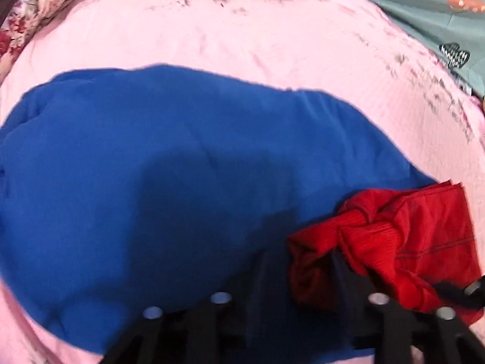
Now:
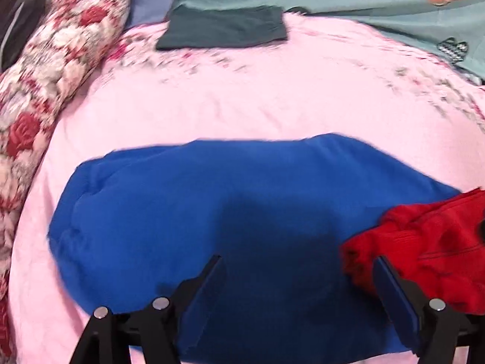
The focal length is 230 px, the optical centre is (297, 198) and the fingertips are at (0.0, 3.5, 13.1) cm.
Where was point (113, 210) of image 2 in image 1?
[42, 142]
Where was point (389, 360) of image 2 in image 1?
[356, 361]
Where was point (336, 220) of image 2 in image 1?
[302, 190]
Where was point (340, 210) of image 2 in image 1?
[309, 177]
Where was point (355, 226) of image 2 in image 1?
[320, 204]
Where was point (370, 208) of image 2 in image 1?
[342, 183]
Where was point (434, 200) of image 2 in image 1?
[409, 186]
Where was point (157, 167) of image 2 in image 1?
[105, 92]
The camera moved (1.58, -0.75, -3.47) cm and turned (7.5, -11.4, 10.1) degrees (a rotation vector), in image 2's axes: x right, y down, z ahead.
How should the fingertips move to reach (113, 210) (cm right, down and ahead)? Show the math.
In image 1: (42, 142)
Lens distortion: too large to triangulate
Estimated depth ~ 12.3 cm
Right of the camera ~ -12.9 cm
Down from the camera ~ 0.8 cm
Offset = (right, down, depth) - fingertips = (-12.9, 0.8, 12.3) - (0.0, 3.5, 13.1) = (-12.9, -2.7, -0.8) cm
If I closed now, would that point be between the fingertips? no
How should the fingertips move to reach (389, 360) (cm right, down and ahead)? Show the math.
In image 1: (356, 361)
Lens distortion: large, but it mostly cancels out here
Corrected for the turn = (356, 361) rotated by (-7.5, 11.4, -10.1) degrees = (456, 410)
Parallax in x = 456 - 389 = 67 px
Pixels from centre = 456 - 297 = 159 px
Depth = (focal length * move right - pixels from centre * move ahead) / parallax = (230 * 1.58 - 159 * (-3.47)) / 67 = (363.4 - (-551.73)) / 67 = 915.13 / 67 = 13.7 cm
Right of the camera ~ 7.2 cm
Down from the camera ~ 12.7 cm
Offset = (right, down, depth) - fingertips = (7.2, 12.7, 13.7) - (0.0, 3.5, 13.1) = (7.2, 9.2, 0.6) cm
If I closed now, would that point be between the fingertips? no
